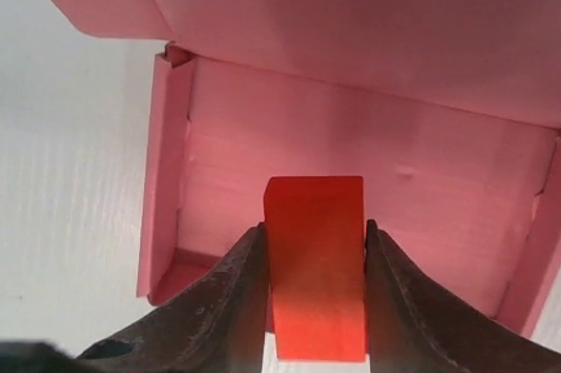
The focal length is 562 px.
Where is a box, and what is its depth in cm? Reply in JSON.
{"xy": [351, 155], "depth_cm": 18.4}
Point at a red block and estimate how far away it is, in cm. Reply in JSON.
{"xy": [317, 290], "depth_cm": 13.9}
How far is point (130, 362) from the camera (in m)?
0.063
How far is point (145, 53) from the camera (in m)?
0.181
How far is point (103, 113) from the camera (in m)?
0.189
